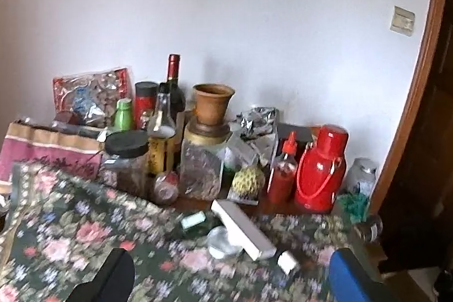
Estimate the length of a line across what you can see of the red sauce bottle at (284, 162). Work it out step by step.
Actual size: about 16.1 cm
Endpoints: (278, 203), (289, 134)
Size in pixels = sqrt((289 - 278)^2 + (203 - 134)^2) = 70 px
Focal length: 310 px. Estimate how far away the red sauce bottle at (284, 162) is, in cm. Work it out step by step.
Depth = focal length * actual size / size in pixels = 310 * 16.1 / 70 = 71.3 cm
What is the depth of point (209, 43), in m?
0.79
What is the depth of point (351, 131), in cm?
98.2
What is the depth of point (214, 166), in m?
0.65
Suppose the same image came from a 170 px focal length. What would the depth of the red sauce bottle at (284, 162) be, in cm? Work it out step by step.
Depth = focal length * actual size / size in pixels = 170 * 16.1 / 70 = 39.1 cm
